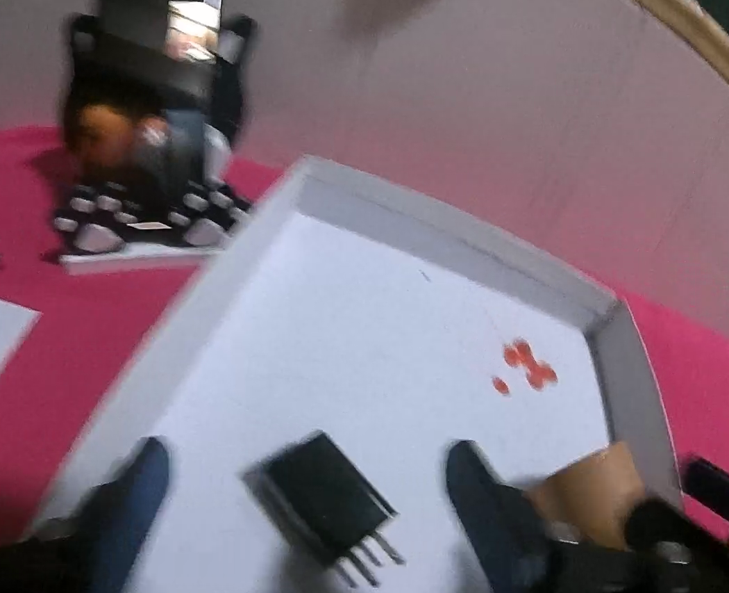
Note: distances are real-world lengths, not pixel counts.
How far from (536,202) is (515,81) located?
10.8 cm

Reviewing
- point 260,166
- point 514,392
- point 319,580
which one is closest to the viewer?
point 319,580

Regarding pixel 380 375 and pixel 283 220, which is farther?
pixel 283 220

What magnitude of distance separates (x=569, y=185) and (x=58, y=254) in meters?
0.382

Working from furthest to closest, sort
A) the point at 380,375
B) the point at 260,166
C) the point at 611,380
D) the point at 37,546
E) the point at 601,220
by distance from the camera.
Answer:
1. the point at 601,220
2. the point at 260,166
3. the point at 611,380
4. the point at 380,375
5. the point at 37,546

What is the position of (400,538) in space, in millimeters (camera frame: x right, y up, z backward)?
(17, -92, -146)

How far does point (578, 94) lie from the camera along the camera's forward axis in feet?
0.927

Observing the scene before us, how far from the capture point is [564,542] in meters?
0.073

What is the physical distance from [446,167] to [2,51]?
40.2cm

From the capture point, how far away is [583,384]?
25.6cm

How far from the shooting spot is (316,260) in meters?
0.256

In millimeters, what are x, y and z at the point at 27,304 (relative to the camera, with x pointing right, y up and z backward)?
(-165, 0, -163)

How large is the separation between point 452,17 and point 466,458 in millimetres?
285

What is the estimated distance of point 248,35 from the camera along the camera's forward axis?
0.224m

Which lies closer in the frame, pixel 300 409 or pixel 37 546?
pixel 37 546

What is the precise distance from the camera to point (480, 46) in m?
0.266

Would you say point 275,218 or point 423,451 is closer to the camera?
point 423,451

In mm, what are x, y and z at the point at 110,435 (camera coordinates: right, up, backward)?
(-78, -42, -110)

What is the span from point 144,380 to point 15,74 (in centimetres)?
34.0

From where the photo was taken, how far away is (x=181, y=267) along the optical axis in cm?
21.5

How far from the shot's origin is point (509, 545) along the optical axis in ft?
0.247

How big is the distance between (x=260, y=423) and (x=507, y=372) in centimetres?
14.6

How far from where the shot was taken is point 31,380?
0.454 feet
